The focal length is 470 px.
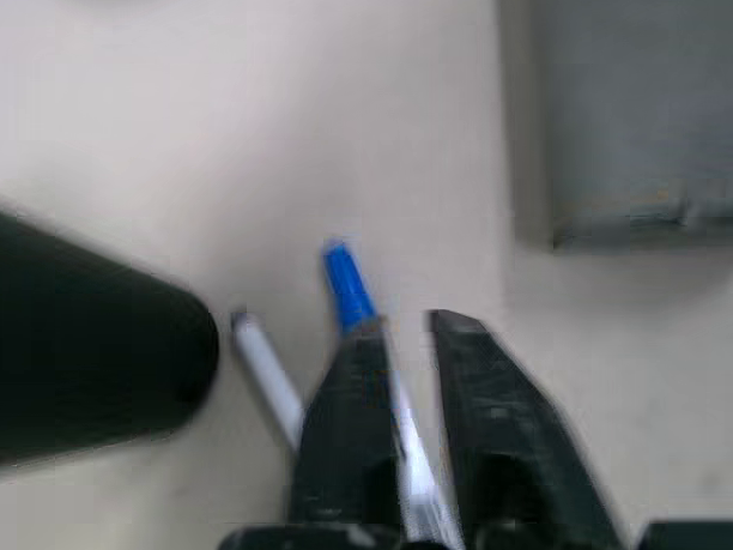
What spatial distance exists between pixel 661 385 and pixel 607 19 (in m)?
0.10

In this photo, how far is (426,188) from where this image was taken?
0.15 metres

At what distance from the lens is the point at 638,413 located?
12.5cm

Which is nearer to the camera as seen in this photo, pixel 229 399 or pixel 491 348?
pixel 491 348

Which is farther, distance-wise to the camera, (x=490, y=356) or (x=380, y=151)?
(x=380, y=151)

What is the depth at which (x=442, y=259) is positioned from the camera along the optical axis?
0.15 m

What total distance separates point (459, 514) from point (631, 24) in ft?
0.42

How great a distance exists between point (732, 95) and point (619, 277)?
0.170ft

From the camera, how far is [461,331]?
0.09 meters

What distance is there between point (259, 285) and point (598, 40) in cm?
12.7

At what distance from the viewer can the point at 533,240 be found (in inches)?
5.59

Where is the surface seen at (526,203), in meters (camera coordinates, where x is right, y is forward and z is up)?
(0.049, 0.146, 0.022)

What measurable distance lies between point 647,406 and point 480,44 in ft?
0.41

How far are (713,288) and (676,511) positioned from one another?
5.9 cm

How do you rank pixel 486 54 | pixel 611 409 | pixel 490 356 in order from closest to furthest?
1. pixel 490 356
2. pixel 611 409
3. pixel 486 54

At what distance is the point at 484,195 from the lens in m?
0.15

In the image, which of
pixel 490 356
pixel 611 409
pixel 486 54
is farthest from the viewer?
pixel 486 54

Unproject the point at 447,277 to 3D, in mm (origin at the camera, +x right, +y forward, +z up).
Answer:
(25, 147, -1)

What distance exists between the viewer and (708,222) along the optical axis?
4.67 inches

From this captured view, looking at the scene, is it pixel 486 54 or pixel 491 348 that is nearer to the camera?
pixel 491 348

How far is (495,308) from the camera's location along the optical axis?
14.1cm

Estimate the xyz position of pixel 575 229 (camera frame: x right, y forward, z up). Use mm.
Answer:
(57, 129, 12)

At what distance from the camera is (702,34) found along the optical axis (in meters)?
0.12
